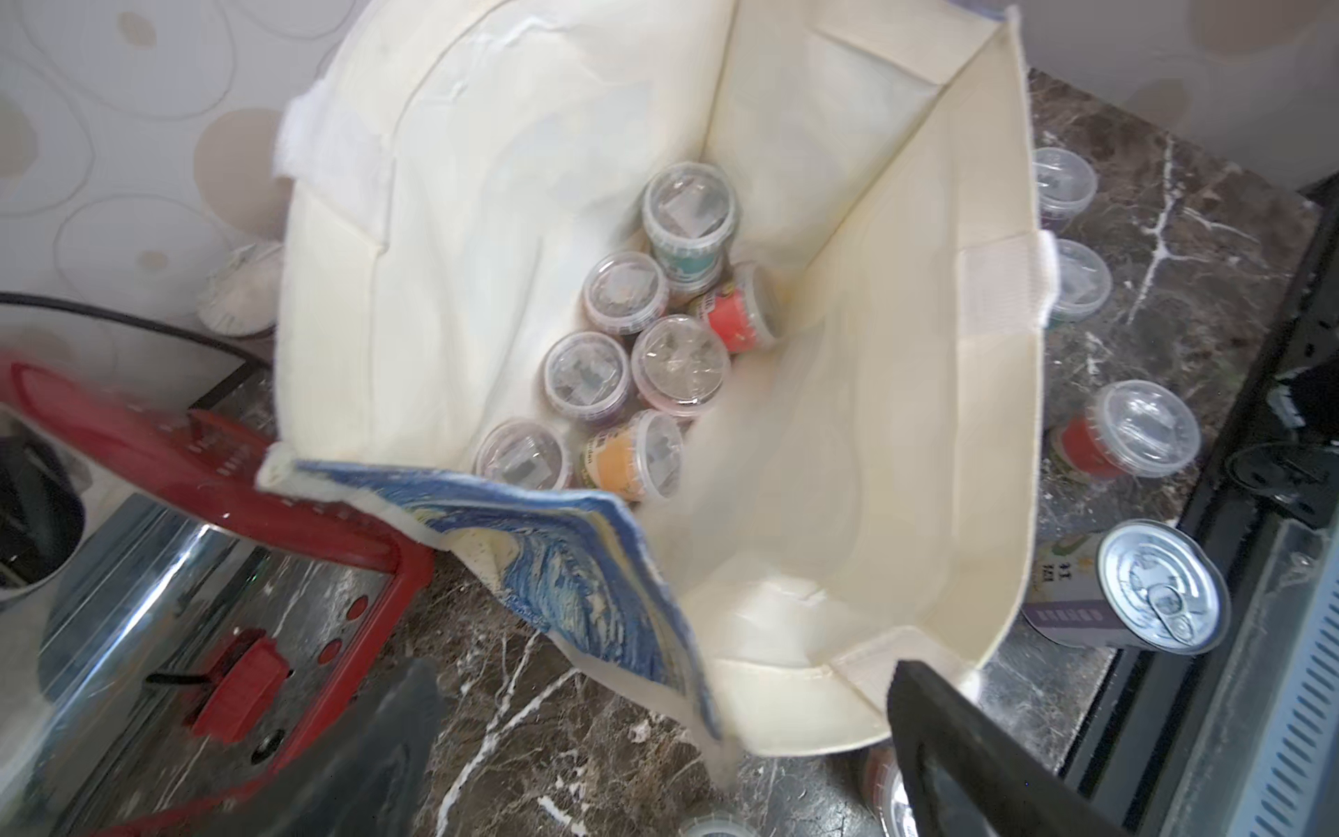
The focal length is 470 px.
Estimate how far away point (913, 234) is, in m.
0.240
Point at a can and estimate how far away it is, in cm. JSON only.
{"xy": [1127, 588], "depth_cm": 29.2}
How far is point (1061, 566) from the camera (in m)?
0.325
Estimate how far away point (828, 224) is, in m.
0.327
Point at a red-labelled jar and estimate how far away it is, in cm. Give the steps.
Location: (1132, 434)
Edges: (1123, 382), (1126, 474)
Apparent span = √((1126 - 1123)² + (474 - 382)²) = 92 px
Physical span ≈ 6.7 cm
Distance = focal length × physical span / apparent span = 470 × 6.7 / 92 = 34.2 cm
